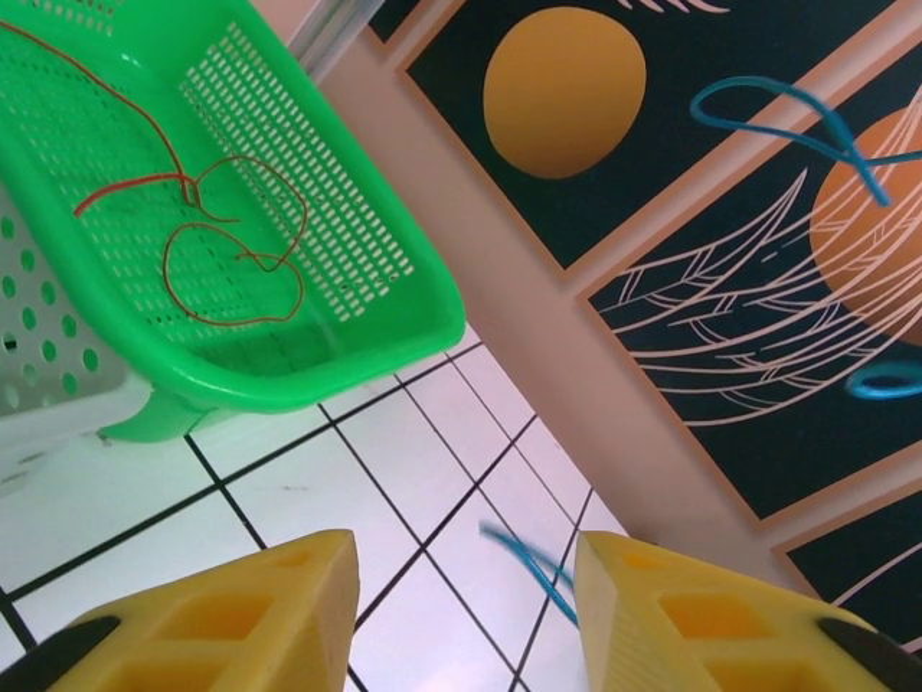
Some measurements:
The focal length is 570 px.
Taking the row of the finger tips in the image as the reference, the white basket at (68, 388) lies above it.
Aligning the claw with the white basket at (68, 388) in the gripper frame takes 142 mm to the left and 31 mm down.
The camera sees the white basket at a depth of 203 mm.
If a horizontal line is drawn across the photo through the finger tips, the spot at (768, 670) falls below it.
